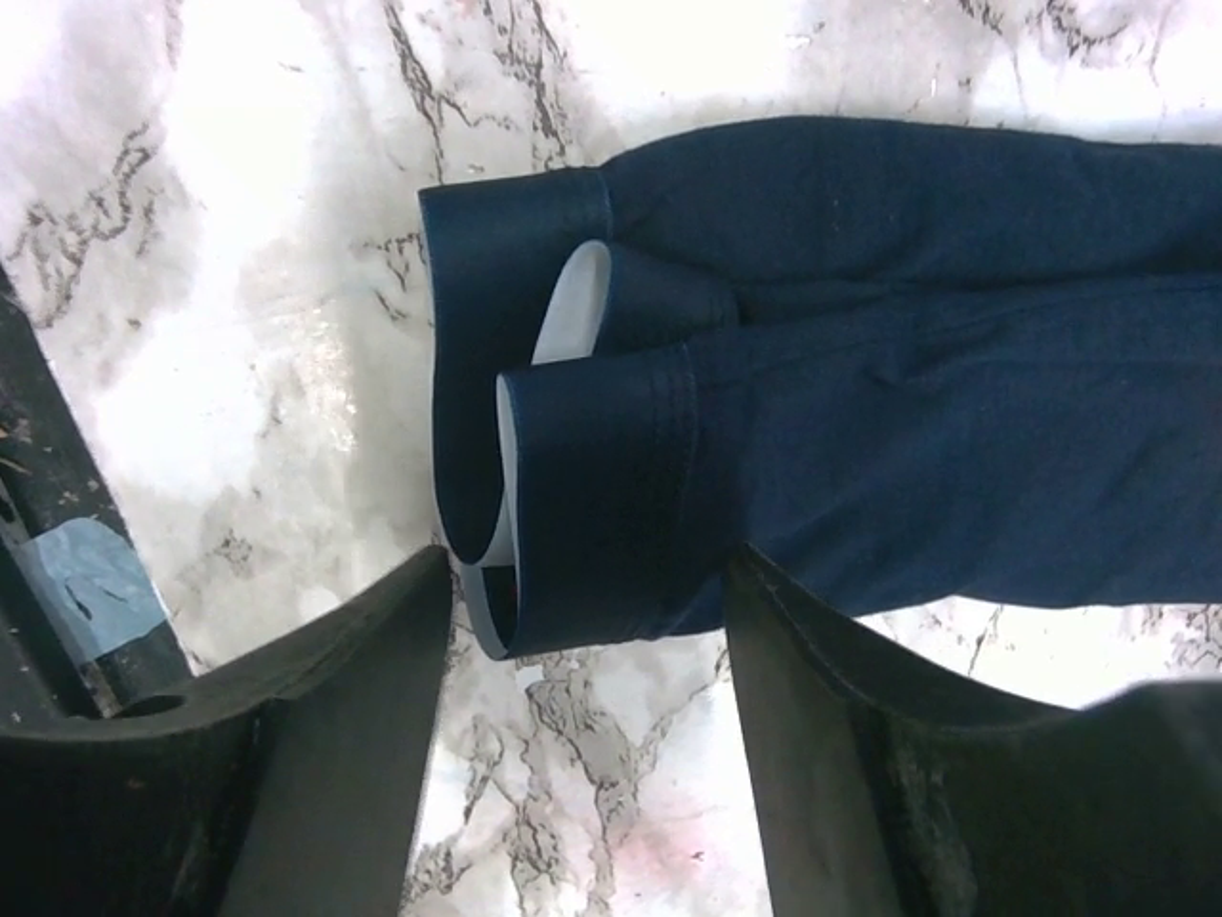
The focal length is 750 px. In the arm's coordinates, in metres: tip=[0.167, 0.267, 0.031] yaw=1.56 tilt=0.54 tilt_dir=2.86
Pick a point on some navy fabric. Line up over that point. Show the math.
Navy fabric: pixel (951, 392)
Going straight down, the gripper lands at: (585, 561)
Gap right in the picture ≈ 0.072 m
Gap up in the picture ≈ 0.032 m
Picture right, in the arm's axes = (cos(yaw), sin(yaw)) = (cos(1.56), sin(1.56)) = (0.011, 1.000)
Picture up, in the arm's axes = (-sin(yaw), cos(yaw)) = (-1.000, 0.011)
Move = gap right × picture right + gap up × picture up = 0.072 × (0.011, 1.000) + 0.032 × (-1.000, 0.011) = (-0.031, 0.072) m
Target = tip + move = (0.167, 0.267) + (-0.031, 0.072) = (0.136, 0.339) m
Distance to move = √((-0.031)² + 0.072²) = 0.078 m
Lined up to begin with (within 0.02 m)? 0.078 ≥ 0.02, so no
